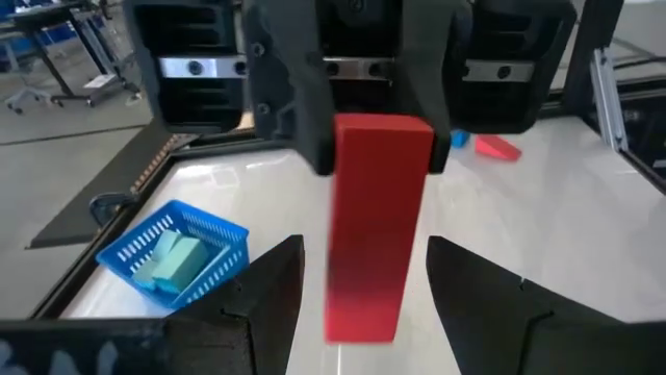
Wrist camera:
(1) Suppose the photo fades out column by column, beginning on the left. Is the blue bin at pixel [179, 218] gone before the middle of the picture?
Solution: yes
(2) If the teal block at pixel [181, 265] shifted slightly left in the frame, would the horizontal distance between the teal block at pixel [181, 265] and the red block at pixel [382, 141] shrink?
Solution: no
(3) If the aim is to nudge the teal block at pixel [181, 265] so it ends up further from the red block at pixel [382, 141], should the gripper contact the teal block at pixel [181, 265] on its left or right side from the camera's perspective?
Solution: right
